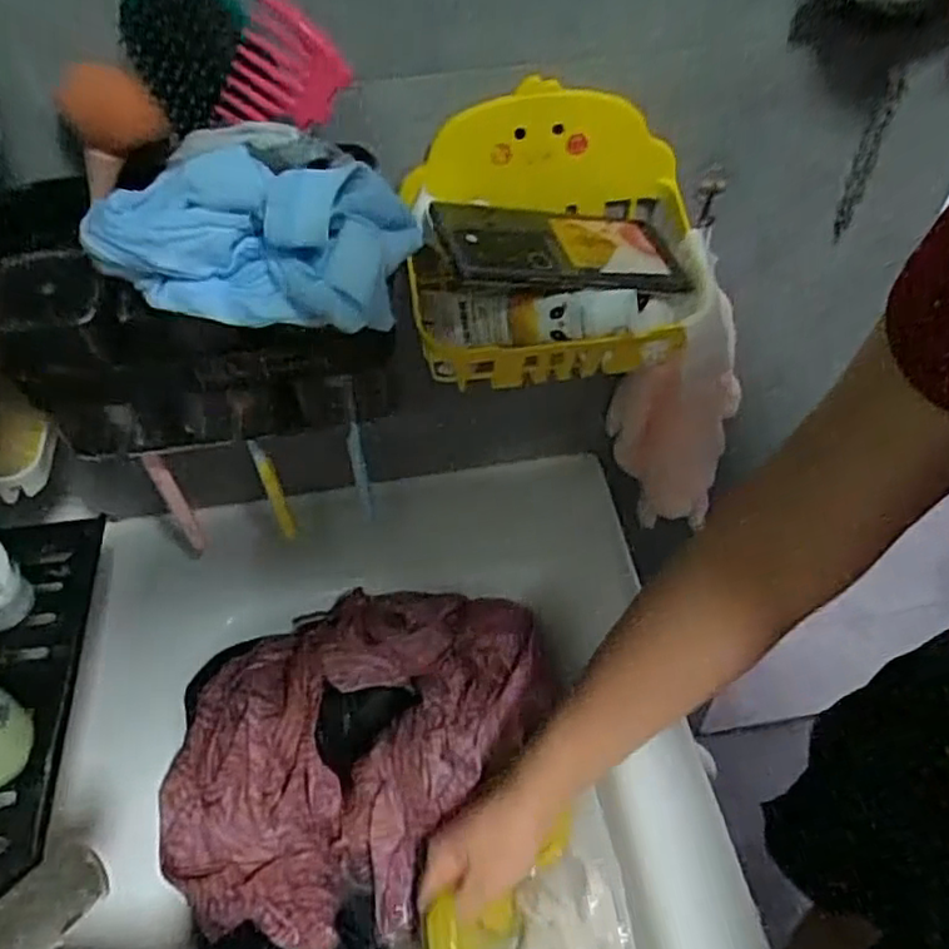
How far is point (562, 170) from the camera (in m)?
0.43
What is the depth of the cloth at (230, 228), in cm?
39.6
